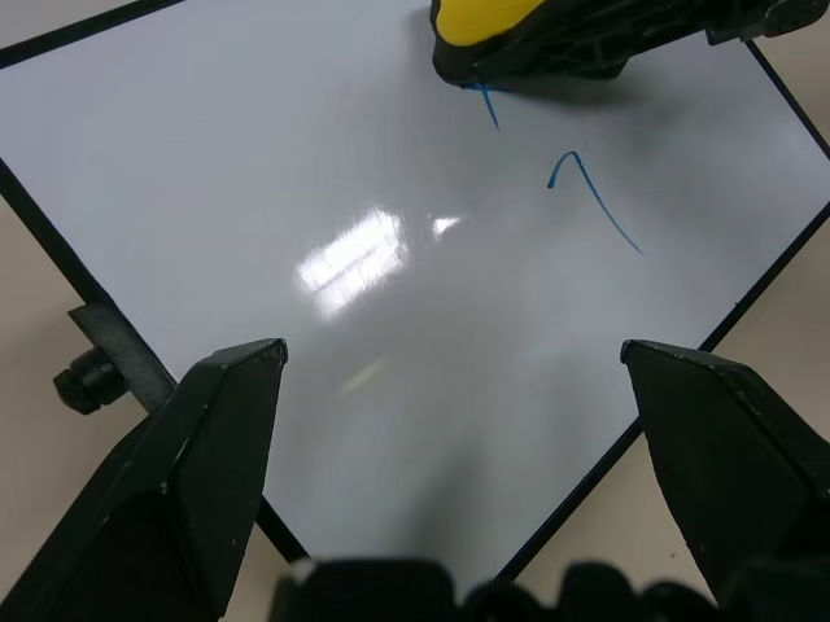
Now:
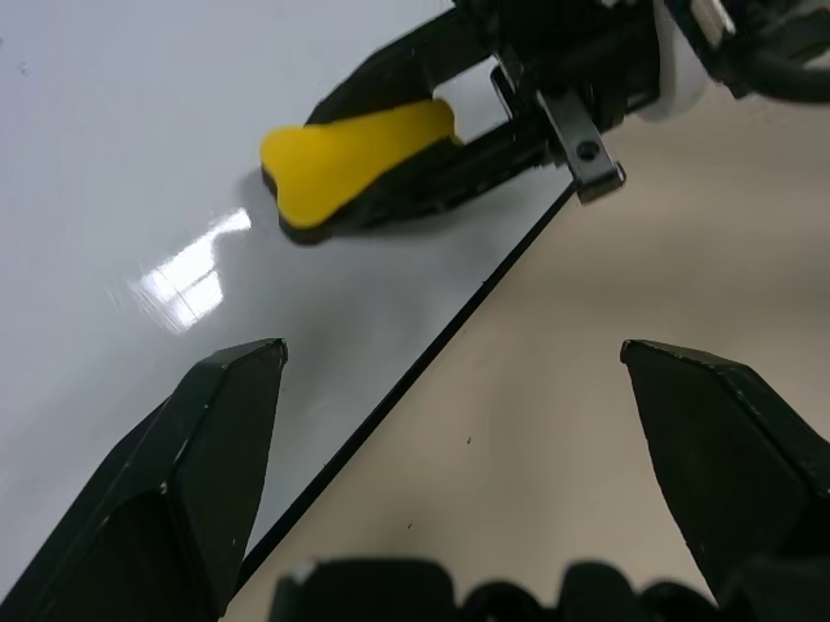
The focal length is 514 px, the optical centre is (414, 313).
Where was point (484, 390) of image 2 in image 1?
hidden
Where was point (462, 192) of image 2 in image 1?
moved
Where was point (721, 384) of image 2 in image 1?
on the gripper
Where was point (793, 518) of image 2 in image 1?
on the gripper
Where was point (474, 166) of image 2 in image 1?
moved
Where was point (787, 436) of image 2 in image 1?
on the gripper
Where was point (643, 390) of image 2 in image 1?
on the gripper
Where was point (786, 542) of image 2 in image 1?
on the gripper
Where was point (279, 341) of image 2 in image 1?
on the gripper
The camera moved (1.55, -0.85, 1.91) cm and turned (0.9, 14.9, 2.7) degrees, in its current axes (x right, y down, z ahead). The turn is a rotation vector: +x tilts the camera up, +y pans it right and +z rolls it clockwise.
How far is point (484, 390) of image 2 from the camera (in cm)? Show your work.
Match in image 1: hidden, so can't triangulate
Estimated depth ~ 18.7 cm
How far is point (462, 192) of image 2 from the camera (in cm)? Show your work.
Match in image 1: it moved, so can't triangulate
Estimated depth ~ 15.6 cm
